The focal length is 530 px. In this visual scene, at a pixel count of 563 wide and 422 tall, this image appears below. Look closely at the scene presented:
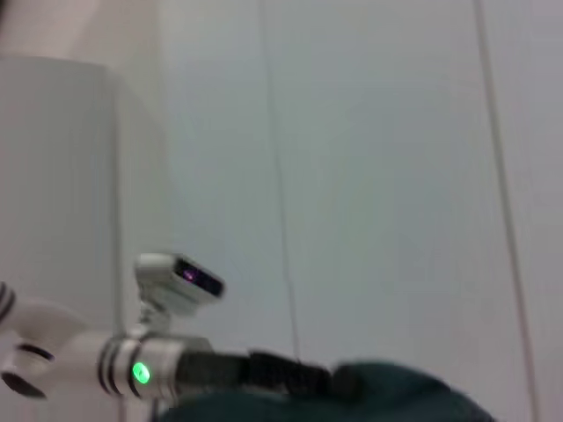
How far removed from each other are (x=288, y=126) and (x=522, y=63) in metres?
0.384

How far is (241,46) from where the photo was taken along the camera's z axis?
37.50 inches

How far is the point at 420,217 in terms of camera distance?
59.8 centimetres

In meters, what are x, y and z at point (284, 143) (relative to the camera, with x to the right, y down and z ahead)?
(-0.005, -0.107, 0.826)

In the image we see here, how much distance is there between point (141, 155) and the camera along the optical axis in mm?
1352

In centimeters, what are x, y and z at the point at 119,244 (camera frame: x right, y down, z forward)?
(-43.8, 8.4, 139.3)

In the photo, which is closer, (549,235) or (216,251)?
(549,235)

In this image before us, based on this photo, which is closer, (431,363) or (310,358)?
(431,363)

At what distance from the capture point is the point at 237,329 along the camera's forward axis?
922mm

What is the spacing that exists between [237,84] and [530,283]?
2.069 ft

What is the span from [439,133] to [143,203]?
90.7 cm

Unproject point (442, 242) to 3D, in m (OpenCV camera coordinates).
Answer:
(0.166, 0.032, 0.575)

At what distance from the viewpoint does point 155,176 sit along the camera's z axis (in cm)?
127.0

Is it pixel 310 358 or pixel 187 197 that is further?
pixel 187 197

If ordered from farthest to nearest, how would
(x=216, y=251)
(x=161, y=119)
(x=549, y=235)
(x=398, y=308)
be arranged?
(x=161, y=119), (x=216, y=251), (x=398, y=308), (x=549, y=235)

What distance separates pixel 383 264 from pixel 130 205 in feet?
3.034

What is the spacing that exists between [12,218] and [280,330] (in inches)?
32.52

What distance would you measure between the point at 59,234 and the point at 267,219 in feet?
2.358

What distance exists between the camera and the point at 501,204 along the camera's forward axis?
0.519 meters

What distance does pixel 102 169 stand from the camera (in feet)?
4.668

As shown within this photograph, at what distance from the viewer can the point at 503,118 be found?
520 millimetres

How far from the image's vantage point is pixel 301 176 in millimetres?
788

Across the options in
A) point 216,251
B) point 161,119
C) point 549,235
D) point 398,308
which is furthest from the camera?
point 161,119
